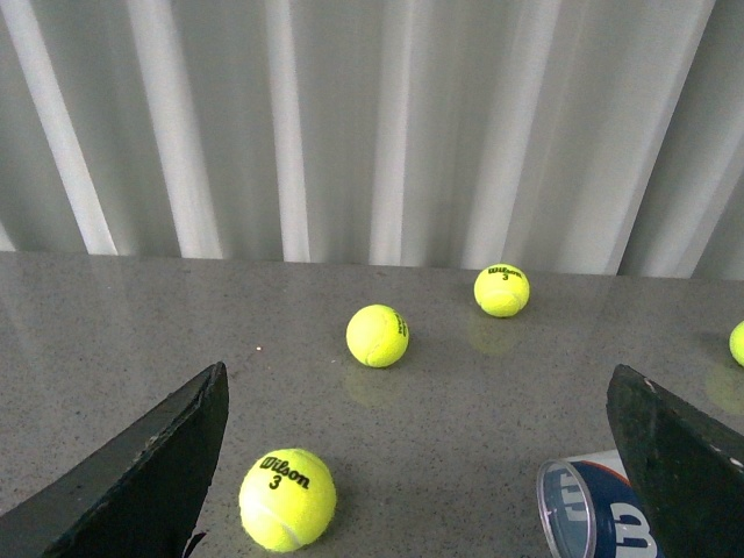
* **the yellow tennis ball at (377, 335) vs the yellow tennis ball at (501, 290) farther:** yellow tennis ball at (501, 290)
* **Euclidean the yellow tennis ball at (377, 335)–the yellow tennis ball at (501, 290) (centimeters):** 18.6
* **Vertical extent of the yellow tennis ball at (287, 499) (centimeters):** 6.4
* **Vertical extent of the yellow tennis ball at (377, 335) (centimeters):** 6.2
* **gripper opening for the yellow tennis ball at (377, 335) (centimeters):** 6.4
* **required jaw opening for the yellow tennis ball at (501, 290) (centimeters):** 6.7
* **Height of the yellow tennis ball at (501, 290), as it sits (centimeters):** 6.4
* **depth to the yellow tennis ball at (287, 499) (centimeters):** 30.3
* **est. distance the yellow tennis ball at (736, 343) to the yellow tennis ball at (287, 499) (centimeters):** 54.4
